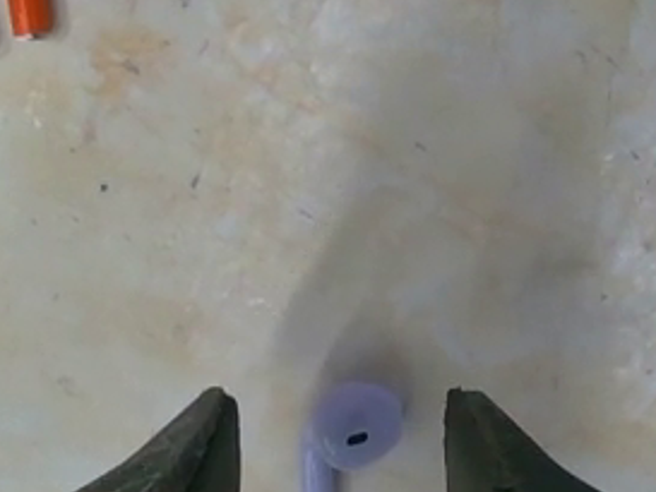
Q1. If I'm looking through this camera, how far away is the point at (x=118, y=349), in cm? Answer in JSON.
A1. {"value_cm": 17.5}

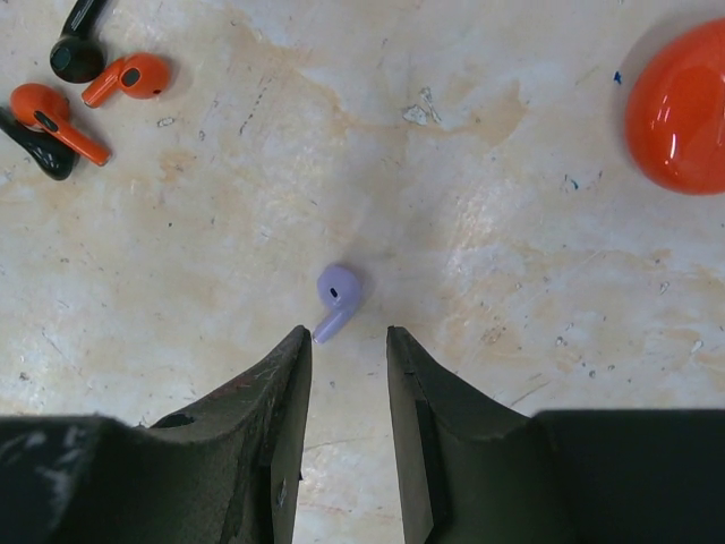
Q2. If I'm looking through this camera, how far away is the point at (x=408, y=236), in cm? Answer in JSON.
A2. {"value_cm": 16.1}

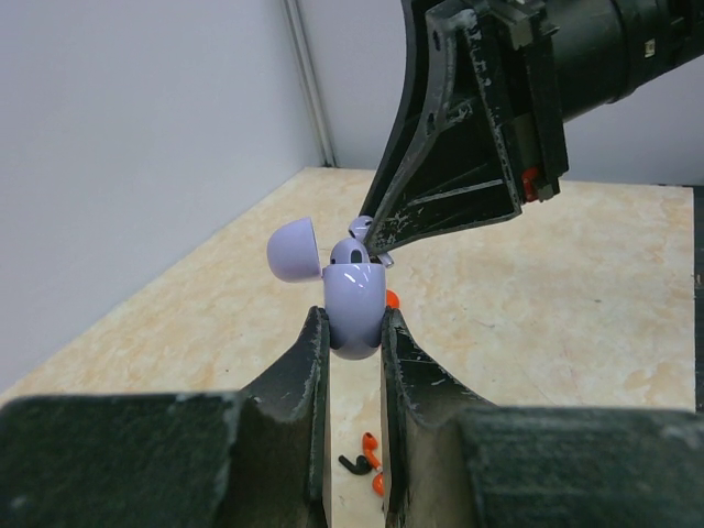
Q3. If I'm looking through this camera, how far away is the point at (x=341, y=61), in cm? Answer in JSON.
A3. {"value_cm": 84.5}

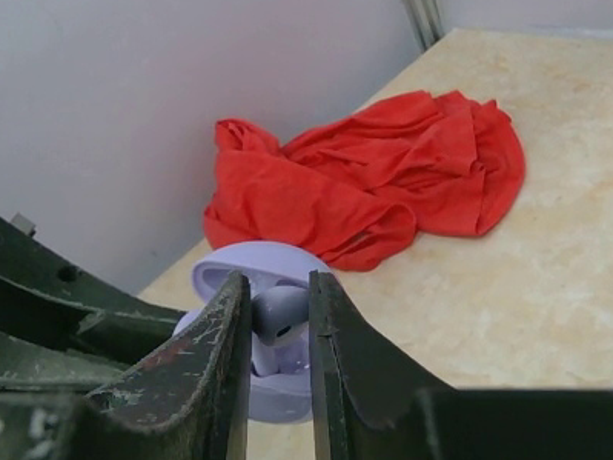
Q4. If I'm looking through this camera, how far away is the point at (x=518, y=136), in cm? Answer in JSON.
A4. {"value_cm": 63.2}

